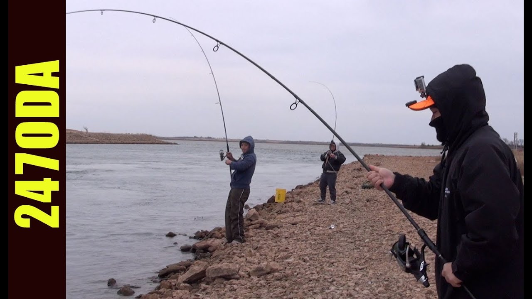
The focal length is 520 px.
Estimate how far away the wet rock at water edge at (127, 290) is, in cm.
687.5
